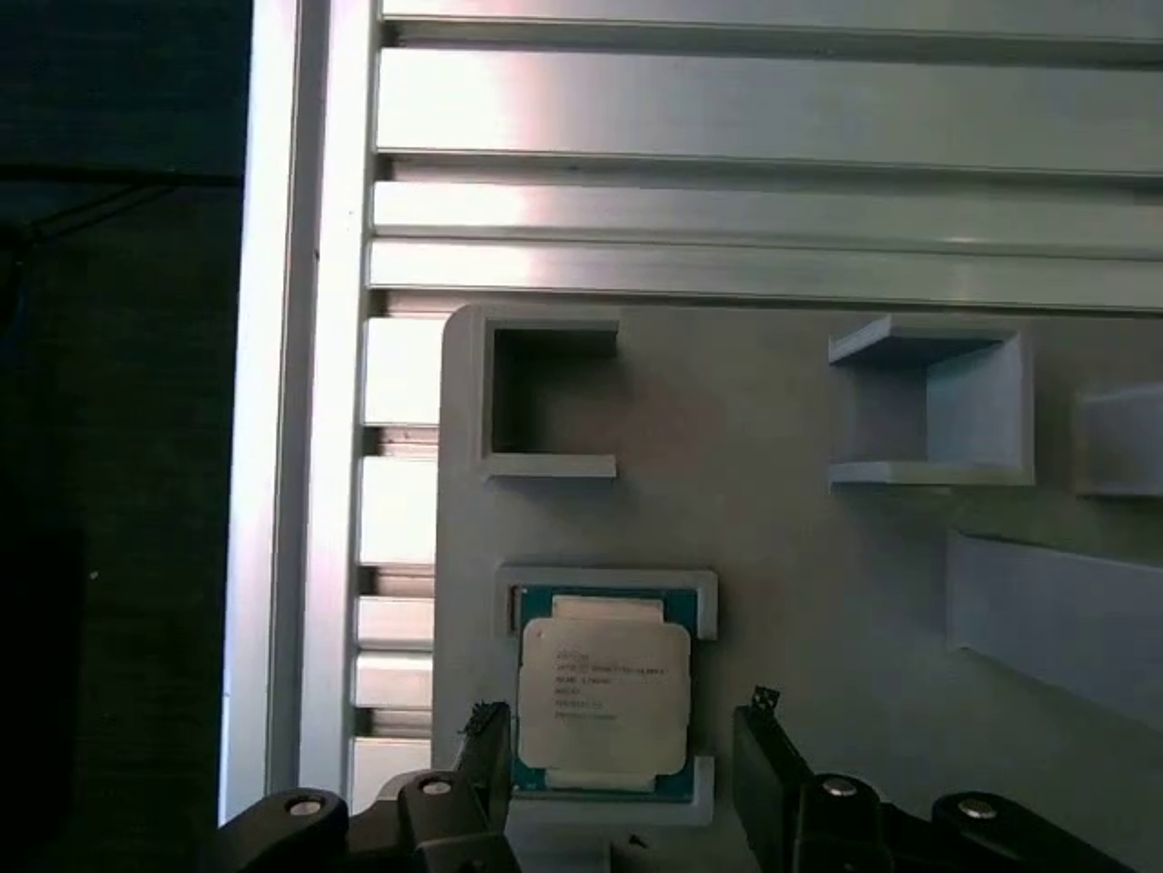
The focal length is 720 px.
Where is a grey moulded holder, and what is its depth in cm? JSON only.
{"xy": [938, 391], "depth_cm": 19.2}
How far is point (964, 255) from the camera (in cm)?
20.8
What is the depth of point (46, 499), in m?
1.045
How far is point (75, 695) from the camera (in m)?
1.032
